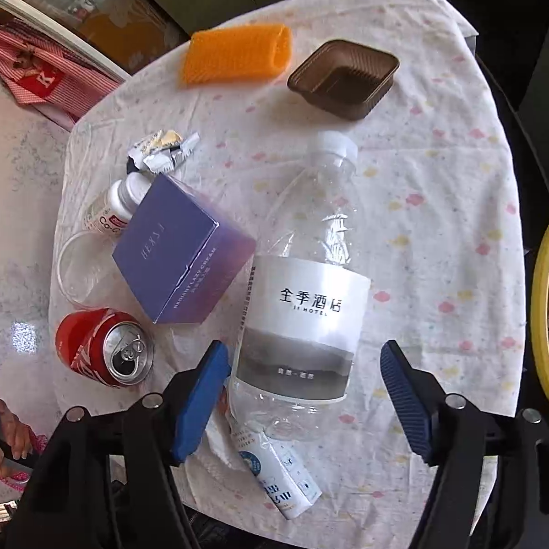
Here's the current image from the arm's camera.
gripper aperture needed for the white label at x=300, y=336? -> ~5.7 centimeters
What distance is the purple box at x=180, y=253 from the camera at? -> ~15.5 centimeters
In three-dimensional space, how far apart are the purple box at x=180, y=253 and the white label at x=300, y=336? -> ~8.7 centimeters
